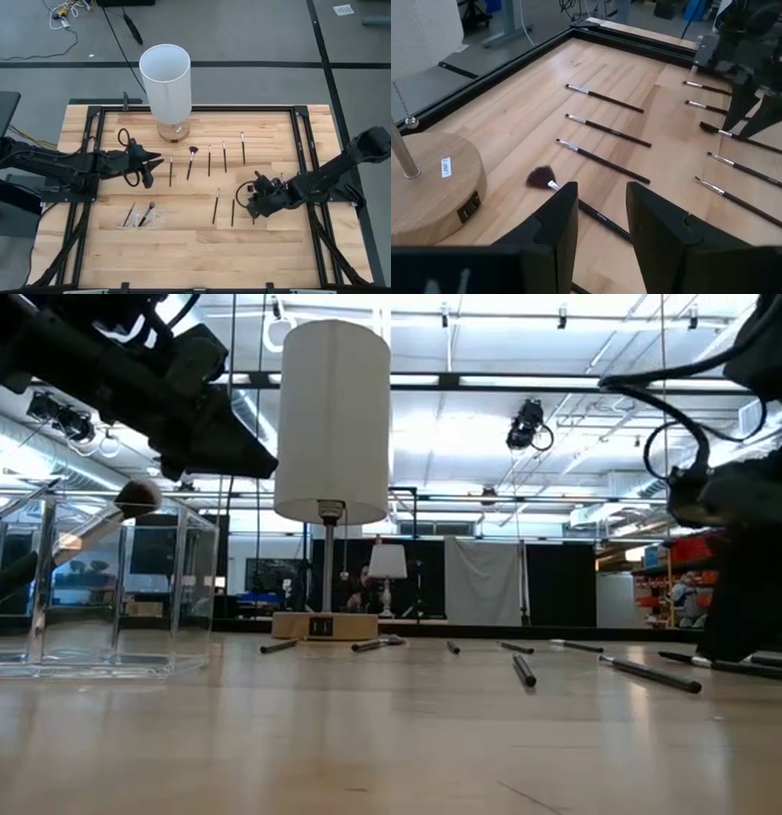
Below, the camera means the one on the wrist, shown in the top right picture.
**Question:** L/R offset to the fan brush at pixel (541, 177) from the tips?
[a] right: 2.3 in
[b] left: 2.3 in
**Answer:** b

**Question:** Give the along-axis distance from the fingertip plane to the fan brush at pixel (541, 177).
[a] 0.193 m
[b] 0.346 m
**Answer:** a

